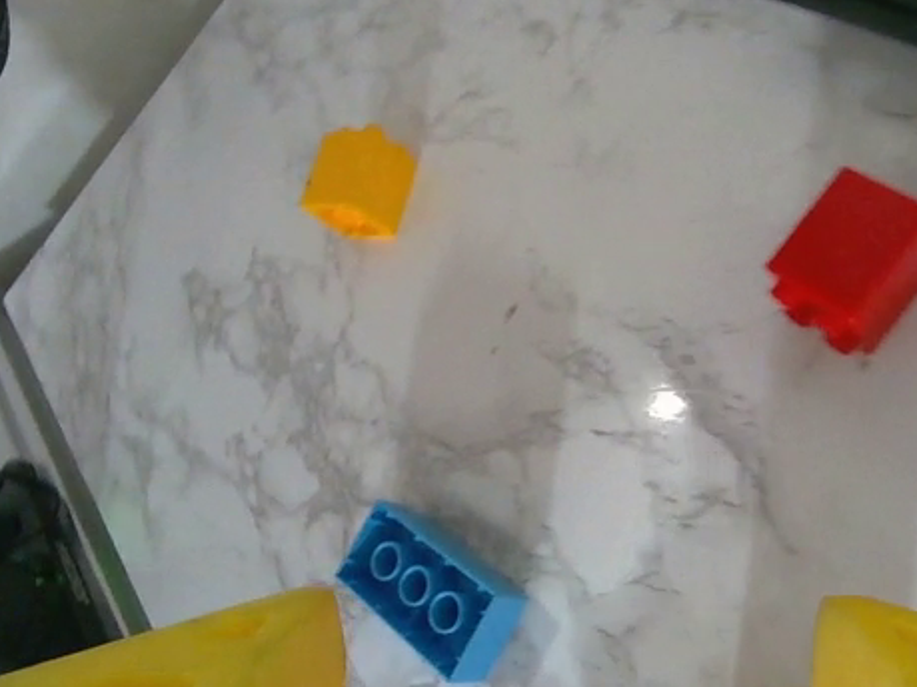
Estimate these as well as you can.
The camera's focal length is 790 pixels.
(1) Starting at the middle of the photo, does the path to the red lego at [868, 244] head towards or away from the right border?
Solution: towards
(2) Suppose a toss meant for the red lego at [868, 244] hit the small yellow lego at [362, 174] instead. Did it go wide to the left or right of the target, as seen by the camera?
Solution: left
(3) If a function returns true when its first argument is farther from the camera, does `check(the red lego at [868, 244], the small yellow lego at [362, 174])` return true?
Solution: no
